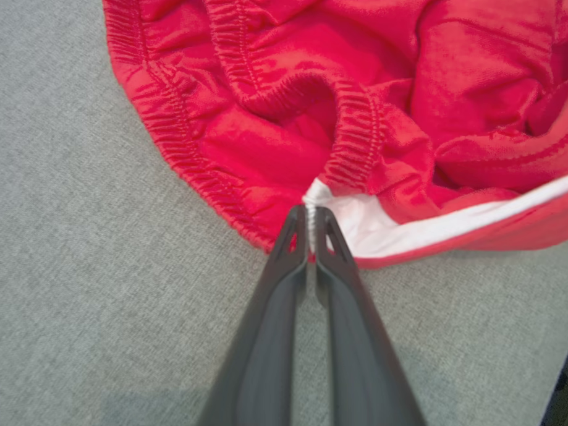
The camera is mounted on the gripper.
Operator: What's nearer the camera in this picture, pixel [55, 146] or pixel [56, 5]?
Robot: pixel [55, 146]
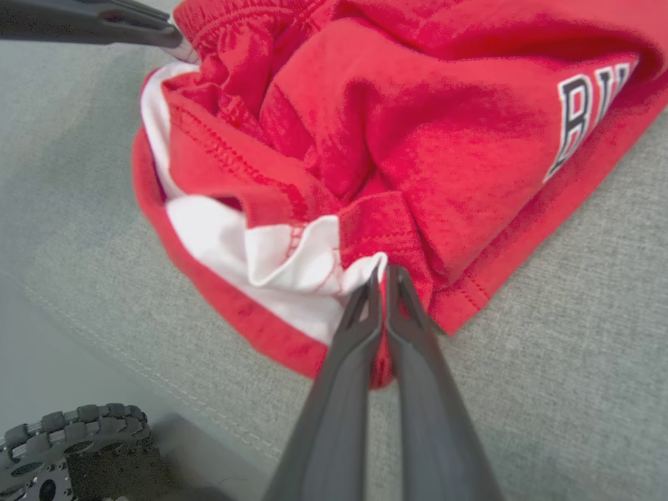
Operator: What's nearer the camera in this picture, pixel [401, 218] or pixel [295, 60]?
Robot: pixel [401, 218]
